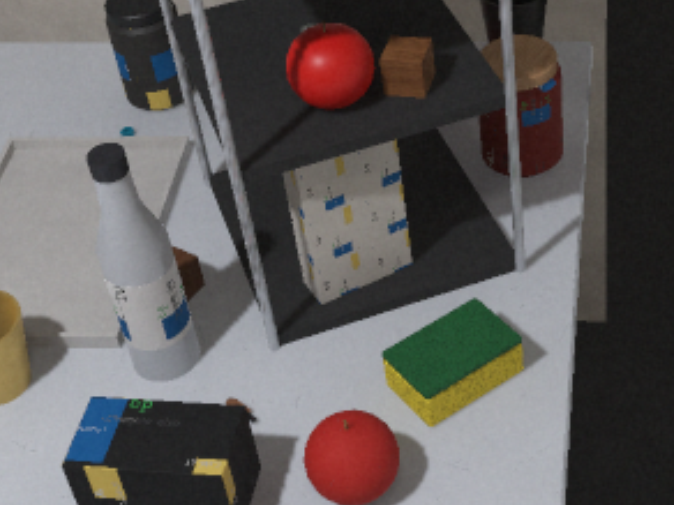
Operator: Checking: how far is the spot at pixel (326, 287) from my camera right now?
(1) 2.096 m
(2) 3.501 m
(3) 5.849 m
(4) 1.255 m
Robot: 4
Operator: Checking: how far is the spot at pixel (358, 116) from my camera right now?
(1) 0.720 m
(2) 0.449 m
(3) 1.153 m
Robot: 3
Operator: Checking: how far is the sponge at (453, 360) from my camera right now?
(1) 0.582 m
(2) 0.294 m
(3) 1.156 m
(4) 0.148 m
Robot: 3
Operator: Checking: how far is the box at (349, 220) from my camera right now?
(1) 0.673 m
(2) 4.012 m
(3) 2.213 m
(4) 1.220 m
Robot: 4
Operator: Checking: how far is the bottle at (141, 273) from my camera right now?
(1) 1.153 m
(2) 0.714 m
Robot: 1
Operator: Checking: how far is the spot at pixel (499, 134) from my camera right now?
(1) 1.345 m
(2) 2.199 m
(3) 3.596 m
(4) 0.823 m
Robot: 1
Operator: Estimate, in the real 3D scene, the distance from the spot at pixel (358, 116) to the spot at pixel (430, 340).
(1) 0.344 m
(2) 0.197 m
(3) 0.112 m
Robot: 2
